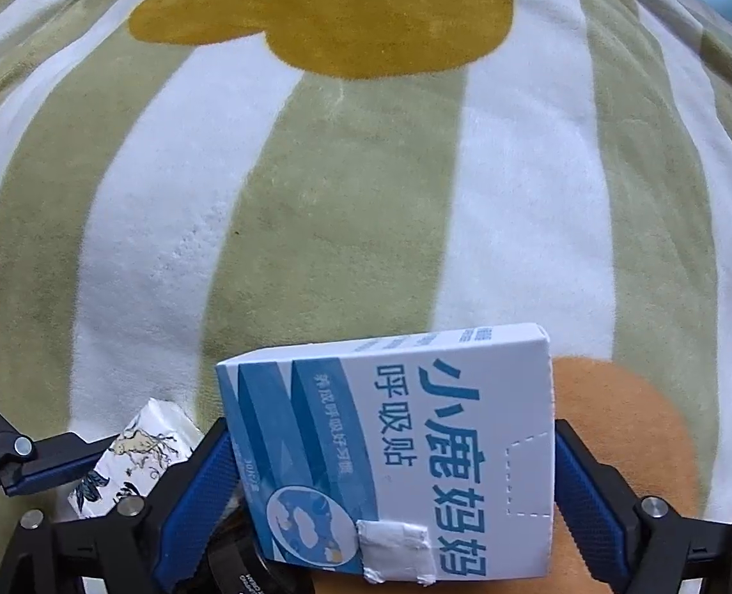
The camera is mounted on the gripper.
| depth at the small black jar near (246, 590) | 8.4 cm |
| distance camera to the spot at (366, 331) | 11.4 cm |
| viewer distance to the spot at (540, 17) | 15.5 cm |
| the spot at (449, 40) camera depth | 15.1 cm |
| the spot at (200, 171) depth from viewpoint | 12.8 cm |
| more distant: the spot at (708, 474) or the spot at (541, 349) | the spot at (708, 474) |
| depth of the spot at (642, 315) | 11.5 cm |
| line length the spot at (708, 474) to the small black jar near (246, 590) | 17.1 cm |
